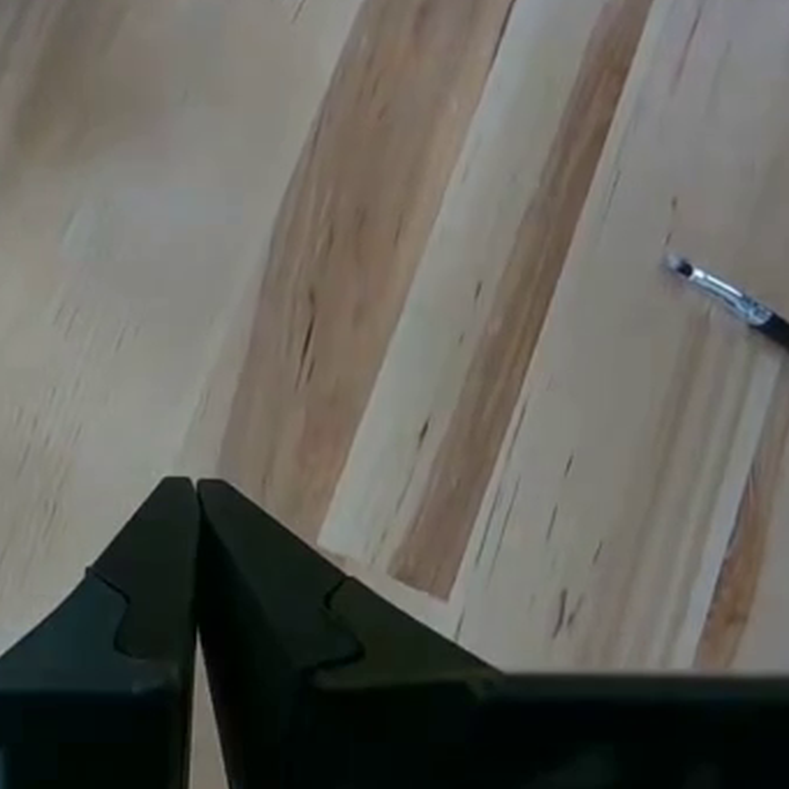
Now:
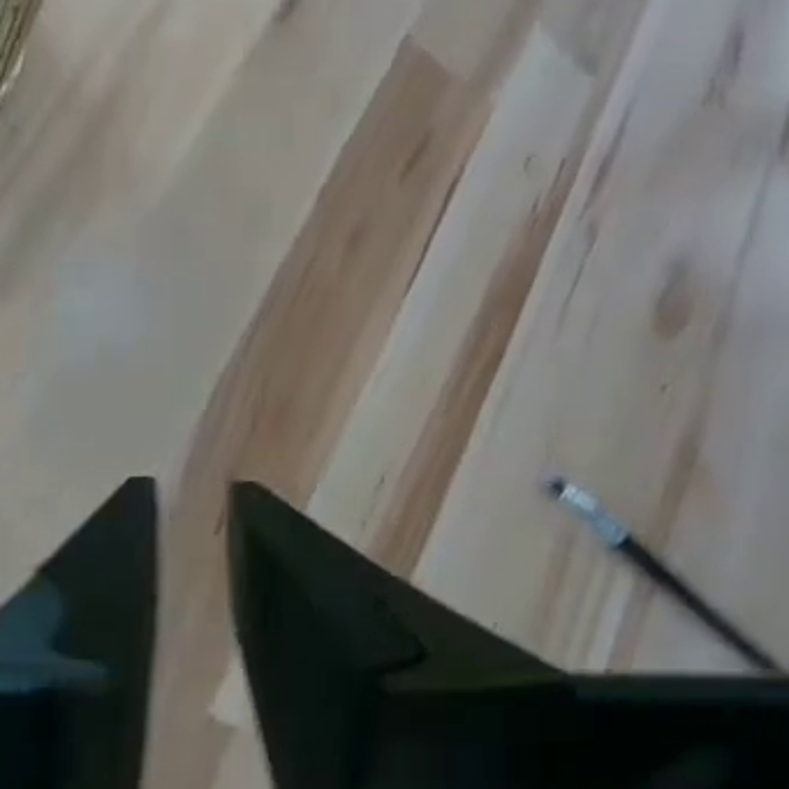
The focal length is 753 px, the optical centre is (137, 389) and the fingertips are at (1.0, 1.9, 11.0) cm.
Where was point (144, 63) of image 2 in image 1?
out of view
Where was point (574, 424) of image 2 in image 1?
[703, 192]
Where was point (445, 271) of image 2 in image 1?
[530, 46]
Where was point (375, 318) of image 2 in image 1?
[455, 105]
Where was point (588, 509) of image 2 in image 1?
[721, 292]
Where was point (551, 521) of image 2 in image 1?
[680, 305]
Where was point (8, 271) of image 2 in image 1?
[38, 108]
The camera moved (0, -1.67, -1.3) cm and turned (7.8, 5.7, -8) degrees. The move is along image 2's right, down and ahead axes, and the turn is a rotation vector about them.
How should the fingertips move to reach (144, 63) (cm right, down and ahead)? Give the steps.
Match in image 1: out of view, so can't triangulate
Depth by eye ≈ 22.4 cm
Right of the camera = (x - centre x) * depth / focal length = (144 - 137) * 22.4 / 753 = 0.2 cm
Down from the camera = (y - centre y) * depth / focal length = (63 - 389) * 22.4 / 753 = -9.7 cm
From the fingertips = (right, down, depth) - fingertips = (0.2, -9.7, 22.4) - (1.0, 1.9, 11.0) = (-0.8, -11.6, 11.4) cm
Between the fingers? no
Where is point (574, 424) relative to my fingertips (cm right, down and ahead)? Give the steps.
Match in image 1: (703, 192)
Lens distortion: small
Corrected for the turn = (703, 192) rotated by (-7.8, -5.7, 8) degrees = (598, 376)
Disparity in y = 376 - 424 = -48 px
Pixels from centre = 376 - 389 = -13 px
Depth = (focal length * move down - pixels from centre * move ahead) / disparity = (753 * (-1.67) - (-13) * (-1.3)) / (-48) = (-1257.51 - 16.9) / (-48) = -1274.41 / (-48) = 26.6 cm
Right of the camera ≈ 15.6 cm
Down from the camera ≈ 1.2 cm
From the fingertips = (right, down, depth) - fingertips = (15.6, 1.2, 26.6) - (1.0, 1.9, 11.0) = (14.6, -0.7, 15.6) cm
Between the fingers? no
